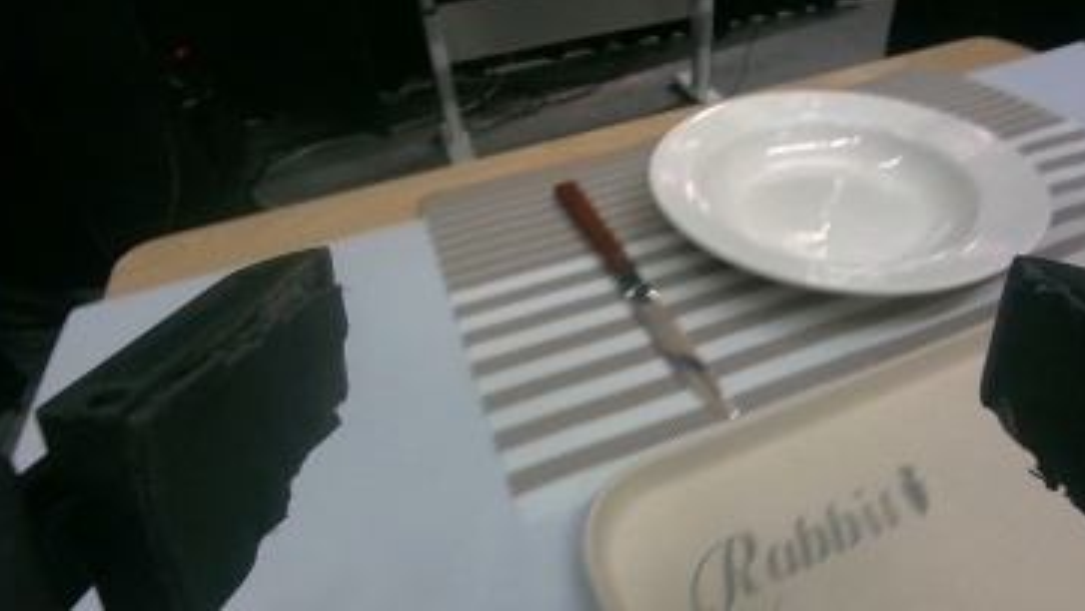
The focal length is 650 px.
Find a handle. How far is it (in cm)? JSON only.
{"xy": [567, 193], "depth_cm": 41.6}
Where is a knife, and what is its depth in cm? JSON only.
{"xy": [675, 345], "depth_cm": 31.2}
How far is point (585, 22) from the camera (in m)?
1.765
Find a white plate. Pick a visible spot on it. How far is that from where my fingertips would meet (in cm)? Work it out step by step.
Where the fingertips would meet: at (662, 290), depth ~ 11.2 cm
White plate: at (855, 196), depth ~ 39.7 cm
Forward = object depth - fingertip depth = 39.7 - 11.2 = 28.5 cm
Right of the fingertips ~ 14.6 cm
Down from the fingertips ~ -4.0 cm
Total distance = sqrt(forward**2 + right**2 + down**2) = sqrt(28.5**2 + 14.6**2 + (-4.0)**2) = 32.3 cm
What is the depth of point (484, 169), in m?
0.506
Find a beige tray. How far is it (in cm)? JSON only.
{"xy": [861, 501], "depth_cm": 24.2}
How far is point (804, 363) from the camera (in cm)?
30.0
